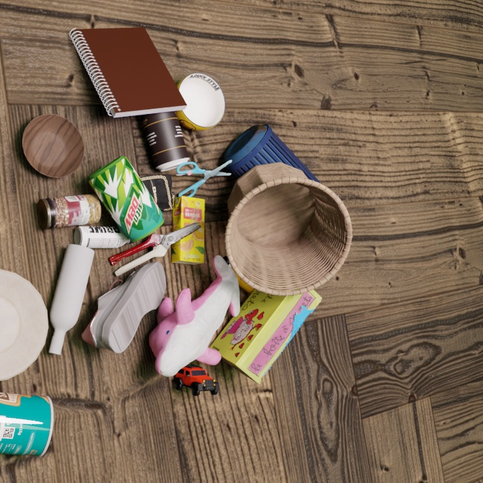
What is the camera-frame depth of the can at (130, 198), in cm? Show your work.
Opposite edges: (104, 165), (151, 233)
Actual span across the line of sight ≈ 15.3 cm
Apparent span = √((151 − 104)² + (233 − 165)²) = 83 px
Focal length ≈ 620 px
Depth = focal length × actual span ÷ apparent span = 620 × 15.3 ÷ 83 = 114.3 cm
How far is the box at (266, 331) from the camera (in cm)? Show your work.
Opposite edges: (313, 289), (248, 377)
Actual span across the line of sight ≈ 22.0 cm
Apparent span = √((313 − 248)² + (377 − 289)²) = 109 px
Depth = focal length × actual span ÷ apparent span = 620 × 22.0 ÷ 109 = 125.1 cm
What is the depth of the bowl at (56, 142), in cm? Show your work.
Opposite edges: (52, 114), (52, 178)
Actual span across the line of sight ≈ 11.8 cm
Apparent span = 178 − 114 = 64 px
Depth = focal length × actual span ÷ apparent span = 620 × 11.8 ÷ 64 = 114.3 cm
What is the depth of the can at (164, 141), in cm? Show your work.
Opposite edges: (156, 113), (173, 169)
Actual span across the line of sight ≈ 11.8 cm
Apparent span = √((173 − 156)² + (169 − 113)²) = 59 px
Depth = focal length × actual span ÷ apparent span = 620 × 11.8 ÷ 59 = 124.0 cm
